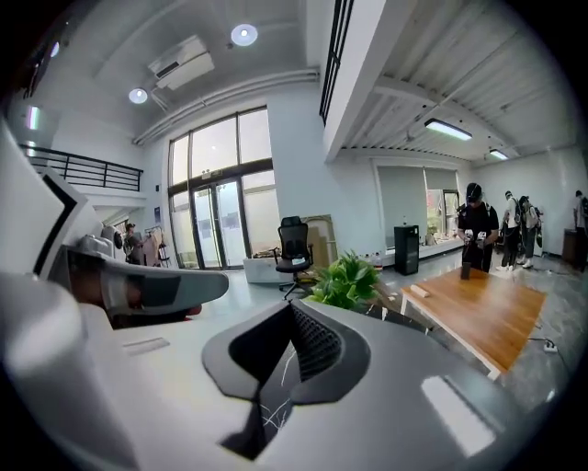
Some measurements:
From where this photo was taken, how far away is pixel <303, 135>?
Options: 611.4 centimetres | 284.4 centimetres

284.4 centimetres

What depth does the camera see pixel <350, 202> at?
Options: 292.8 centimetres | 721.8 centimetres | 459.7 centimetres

292.8 centimetres

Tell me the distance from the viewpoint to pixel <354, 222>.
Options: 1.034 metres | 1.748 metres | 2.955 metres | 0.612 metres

2.955 metres

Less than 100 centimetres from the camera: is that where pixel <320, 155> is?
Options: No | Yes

No

